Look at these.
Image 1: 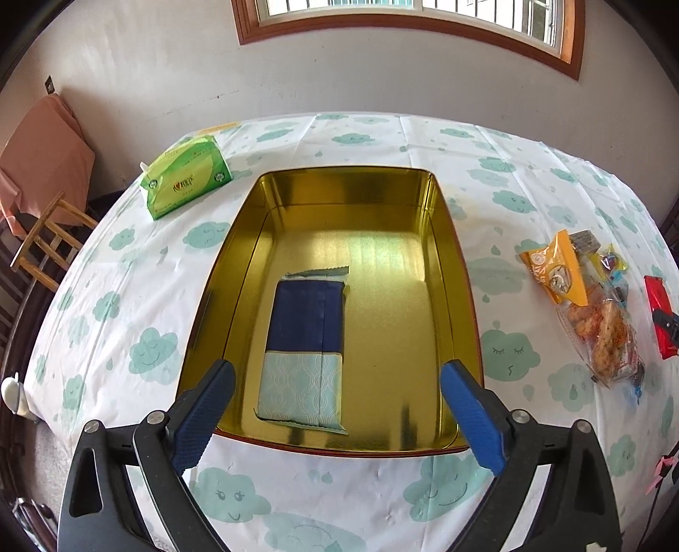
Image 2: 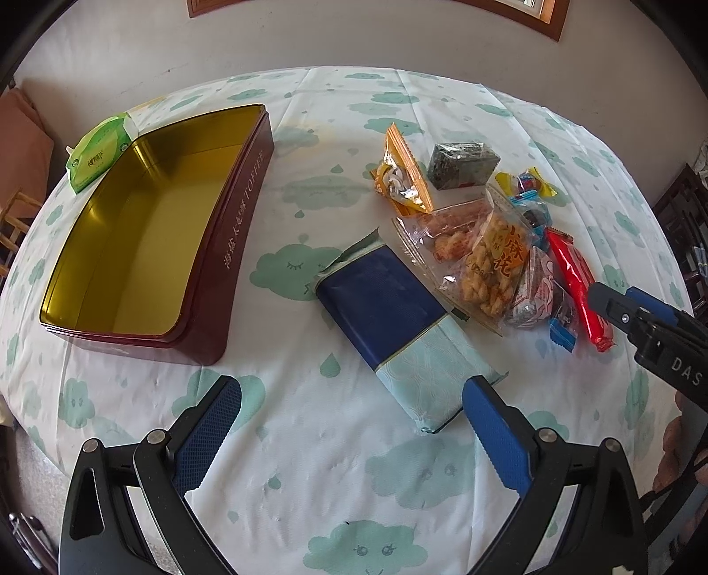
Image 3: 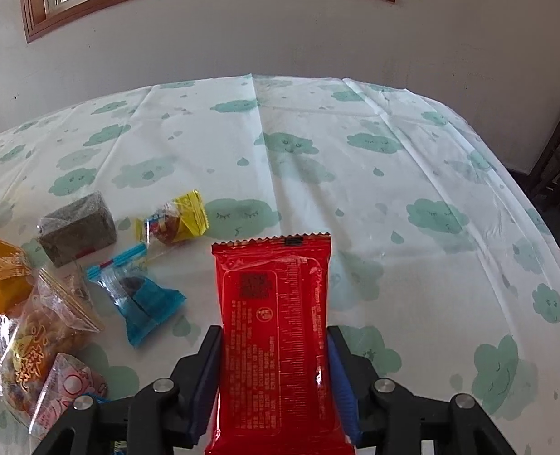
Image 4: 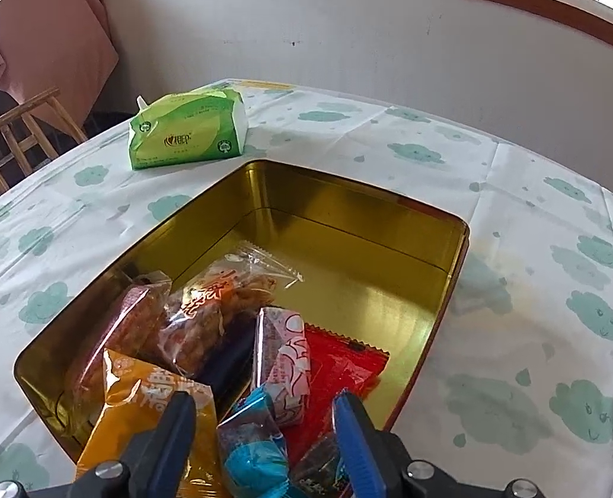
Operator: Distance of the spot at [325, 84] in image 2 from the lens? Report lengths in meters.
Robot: 0.332 m
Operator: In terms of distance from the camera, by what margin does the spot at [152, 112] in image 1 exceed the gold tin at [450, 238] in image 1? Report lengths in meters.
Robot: 0.792 m
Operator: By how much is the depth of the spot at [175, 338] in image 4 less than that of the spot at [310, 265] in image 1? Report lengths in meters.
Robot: 0.061 m
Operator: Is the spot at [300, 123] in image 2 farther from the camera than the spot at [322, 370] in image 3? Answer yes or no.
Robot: Yes
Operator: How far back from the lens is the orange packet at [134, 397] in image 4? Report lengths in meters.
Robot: 0.126 m
